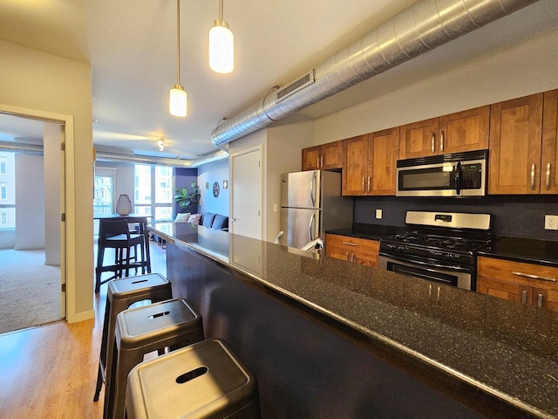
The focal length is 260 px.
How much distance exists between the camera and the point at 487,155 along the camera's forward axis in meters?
2.19

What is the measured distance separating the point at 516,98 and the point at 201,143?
544 cm

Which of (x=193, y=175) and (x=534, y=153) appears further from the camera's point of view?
(x=193, y=175)

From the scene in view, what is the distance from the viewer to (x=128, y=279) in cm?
170

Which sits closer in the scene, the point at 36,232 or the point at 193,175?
the point at 36,232

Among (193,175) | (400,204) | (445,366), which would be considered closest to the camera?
(445,366)

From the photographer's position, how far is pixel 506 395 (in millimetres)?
344

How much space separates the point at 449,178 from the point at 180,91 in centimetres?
238

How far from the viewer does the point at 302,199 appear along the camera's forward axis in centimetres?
341

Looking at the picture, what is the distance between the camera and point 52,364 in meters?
1.95

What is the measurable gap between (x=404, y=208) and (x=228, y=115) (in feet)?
9.24

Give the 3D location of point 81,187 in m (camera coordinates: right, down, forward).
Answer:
(-1.97, -0.22, 2.59)

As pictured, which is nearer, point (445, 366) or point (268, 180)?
point (445, 366)

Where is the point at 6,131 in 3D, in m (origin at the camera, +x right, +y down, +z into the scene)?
(-5.31, -1.52, 5.06)

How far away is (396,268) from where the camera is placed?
243 centimetres

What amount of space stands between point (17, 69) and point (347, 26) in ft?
9.22

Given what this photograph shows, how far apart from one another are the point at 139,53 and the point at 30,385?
2669 mm

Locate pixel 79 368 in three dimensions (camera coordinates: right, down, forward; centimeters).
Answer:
(-147, 117, 191)

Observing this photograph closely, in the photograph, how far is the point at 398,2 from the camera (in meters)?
1.70

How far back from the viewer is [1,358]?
2004 millimetres

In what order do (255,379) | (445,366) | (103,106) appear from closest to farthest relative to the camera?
1. (445,366)
2. (255,379)
3. (103,106)

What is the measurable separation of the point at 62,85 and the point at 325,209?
298 cm

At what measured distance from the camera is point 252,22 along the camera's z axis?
6.22ft
